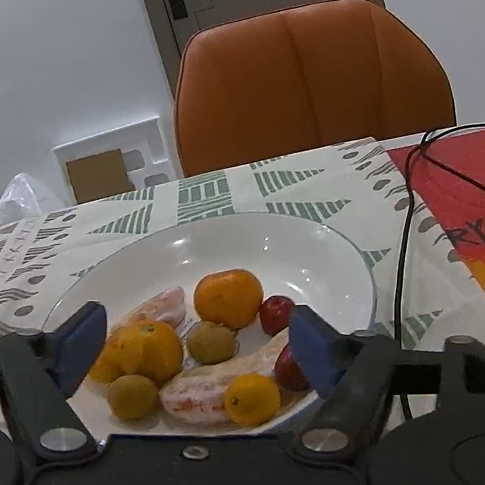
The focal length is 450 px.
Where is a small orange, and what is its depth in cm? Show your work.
Pixel: (228, 297)
Edge pixels: (196, 285), (260, 306)
Span in pixels = √((260 − 196)² + (306 − 285)²) = 67 px
Physical span ≈ 4.1 cm
Distance = focal length × physical span ÷ span in pixels = 450 × 4.1 ÷ 67 = 27.5 cm
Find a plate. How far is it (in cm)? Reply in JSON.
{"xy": [301, 259], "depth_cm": 28.8}
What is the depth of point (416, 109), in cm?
67.1
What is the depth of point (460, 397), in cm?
6.1
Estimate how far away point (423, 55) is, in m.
0.648
